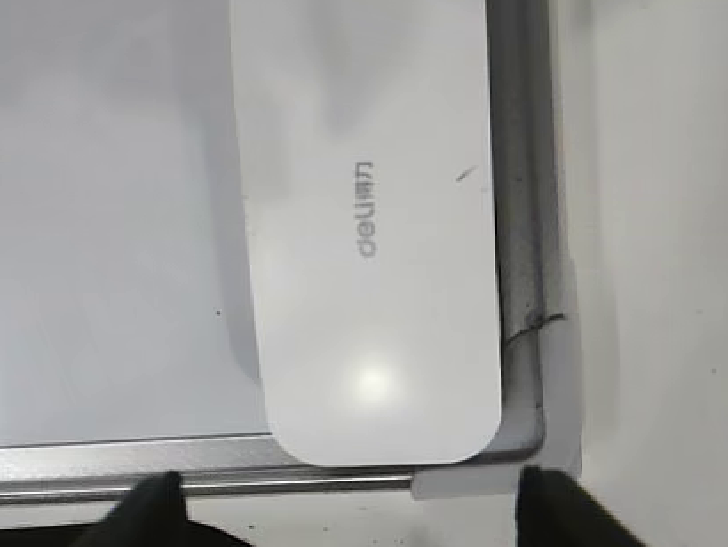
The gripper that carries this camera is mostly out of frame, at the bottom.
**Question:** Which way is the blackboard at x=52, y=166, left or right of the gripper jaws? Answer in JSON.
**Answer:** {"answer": "left"}

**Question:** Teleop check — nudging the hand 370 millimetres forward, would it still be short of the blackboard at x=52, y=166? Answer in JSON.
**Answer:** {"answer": false}

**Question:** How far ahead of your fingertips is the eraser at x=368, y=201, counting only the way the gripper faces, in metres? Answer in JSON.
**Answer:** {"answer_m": 0.10}

